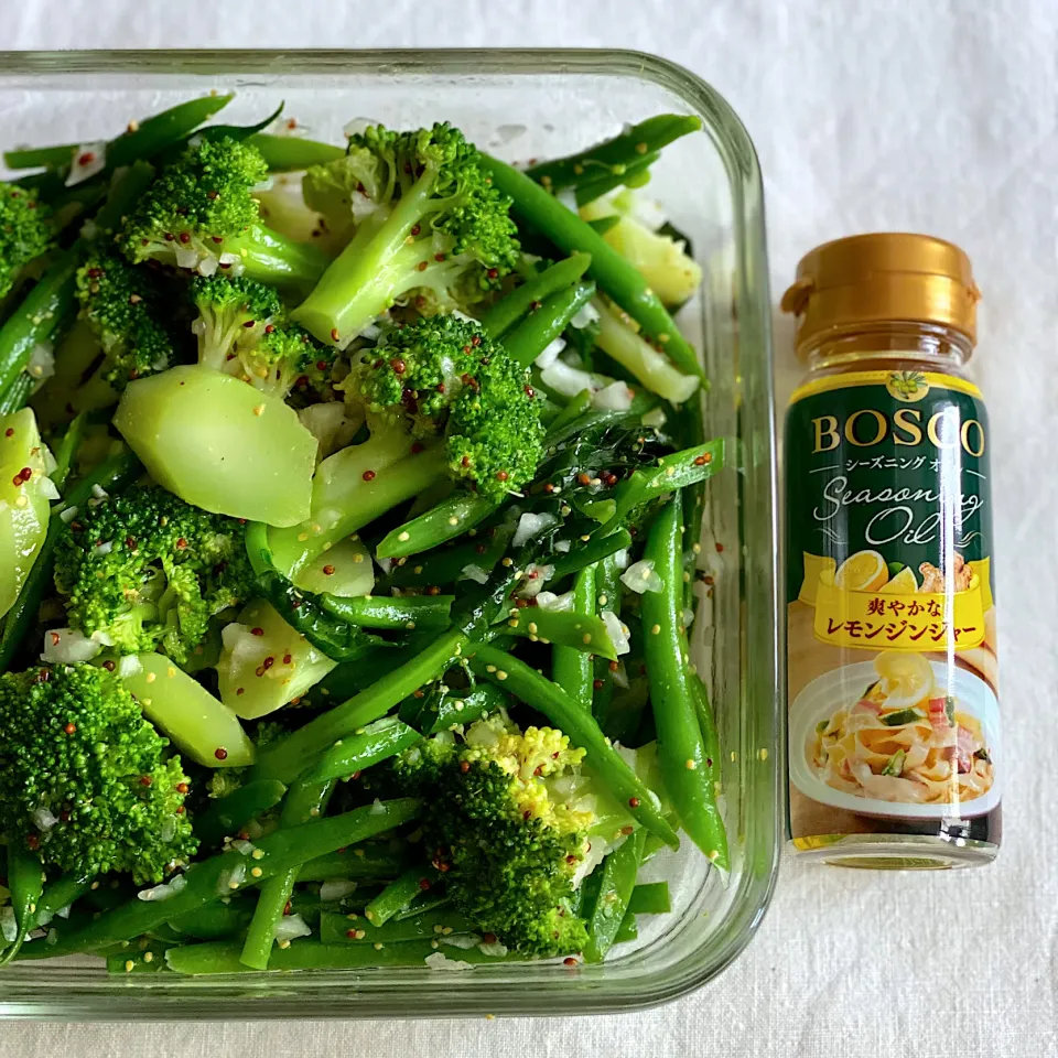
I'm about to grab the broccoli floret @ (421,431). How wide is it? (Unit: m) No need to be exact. About 0.04 m across.
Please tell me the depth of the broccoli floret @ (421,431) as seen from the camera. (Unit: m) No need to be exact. The broccoli floret @ (421,431) sits about 0.32 m away.
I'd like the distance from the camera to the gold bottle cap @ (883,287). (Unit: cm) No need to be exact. 35 cm or so.
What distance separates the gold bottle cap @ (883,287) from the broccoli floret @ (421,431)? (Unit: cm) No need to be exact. Somewhere around 11 cm.
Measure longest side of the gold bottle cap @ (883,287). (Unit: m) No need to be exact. I'd say 0.04 m.
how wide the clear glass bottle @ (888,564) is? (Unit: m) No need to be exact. 0.04 m
